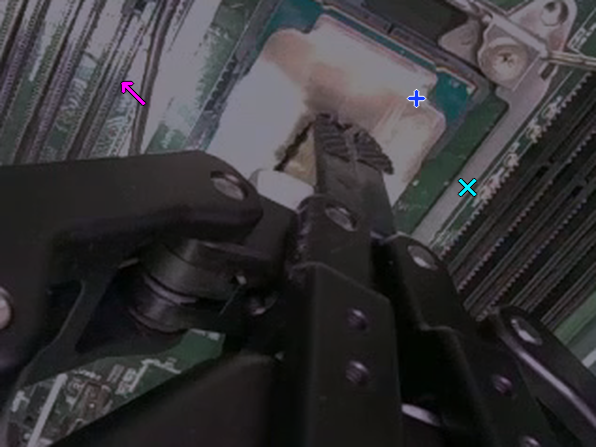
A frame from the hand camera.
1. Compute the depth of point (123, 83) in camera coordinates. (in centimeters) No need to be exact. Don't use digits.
Sixteen centimetres
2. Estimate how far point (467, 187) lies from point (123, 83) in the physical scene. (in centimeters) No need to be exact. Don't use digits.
Eight centimetres
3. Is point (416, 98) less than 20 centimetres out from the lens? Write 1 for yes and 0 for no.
1
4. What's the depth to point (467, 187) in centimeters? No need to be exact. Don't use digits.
Seventeen centimetres
